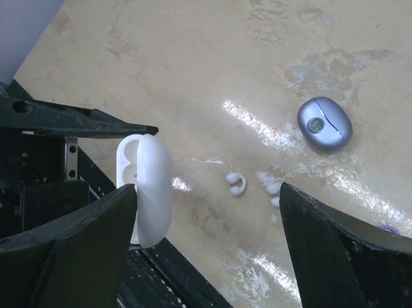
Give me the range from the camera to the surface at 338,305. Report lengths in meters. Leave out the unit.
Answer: 0.079
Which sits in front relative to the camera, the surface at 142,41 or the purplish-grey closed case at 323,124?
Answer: purplish-grey closed case at 323,124
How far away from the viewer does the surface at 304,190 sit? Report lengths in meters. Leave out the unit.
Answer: 0.303
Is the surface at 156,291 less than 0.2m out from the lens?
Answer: No.
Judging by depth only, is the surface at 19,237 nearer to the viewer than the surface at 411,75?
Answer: Yes.
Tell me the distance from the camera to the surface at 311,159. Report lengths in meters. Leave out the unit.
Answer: 0.308
